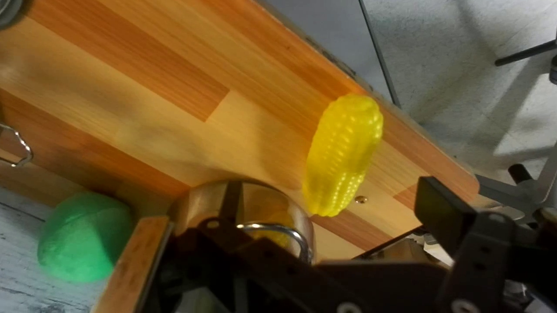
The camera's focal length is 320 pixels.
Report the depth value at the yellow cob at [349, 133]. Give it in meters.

0.148

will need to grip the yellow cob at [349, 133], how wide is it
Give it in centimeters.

3.2

